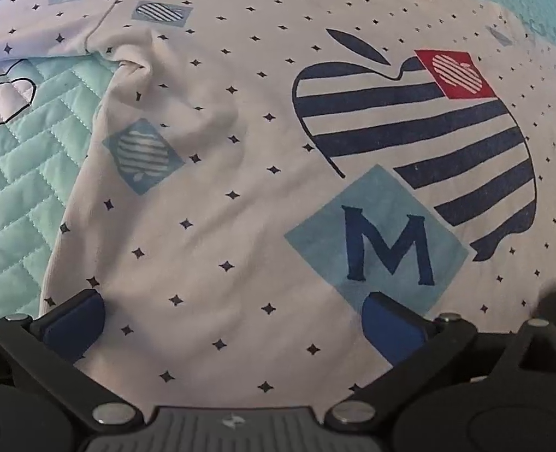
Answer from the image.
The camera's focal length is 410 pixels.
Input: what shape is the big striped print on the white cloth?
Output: an apple with a leaf
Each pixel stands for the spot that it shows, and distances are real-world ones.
Input: Measure the straight-line distance from point x=443, y=141 to point x=258, y=426.
Output: 0.200 metres
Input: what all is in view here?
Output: A white printed fabric, a quilted mint-green fabric, and a black gripper with two blue-tipped fingers.
Input: For point x=96, y=421 and the point at x=238, y=131, which is farther from the camera?
Output: the point at x=238, y=131
Input: Find the distance between the point at x=238, y=131 and point x=335, y=257.
Output: 0.071 metres
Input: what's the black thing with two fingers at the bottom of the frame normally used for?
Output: gripping and picking up objects
